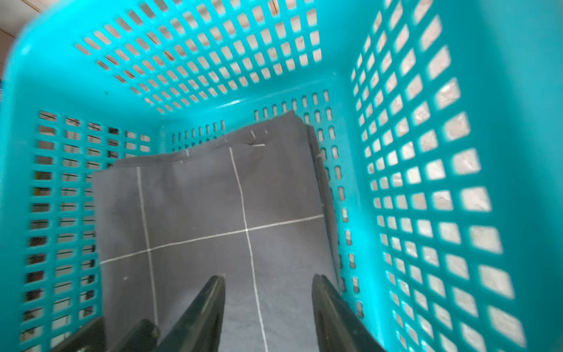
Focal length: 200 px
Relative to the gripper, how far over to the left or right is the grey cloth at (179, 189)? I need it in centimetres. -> About 8.5 centimetres to the left, I think.
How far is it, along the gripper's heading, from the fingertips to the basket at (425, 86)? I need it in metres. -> About 0.031 metres along the axis.
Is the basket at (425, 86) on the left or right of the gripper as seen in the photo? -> That's right.
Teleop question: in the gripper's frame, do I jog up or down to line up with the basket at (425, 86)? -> Shift up.
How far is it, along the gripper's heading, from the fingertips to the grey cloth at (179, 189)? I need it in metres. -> About 0.088 metres.
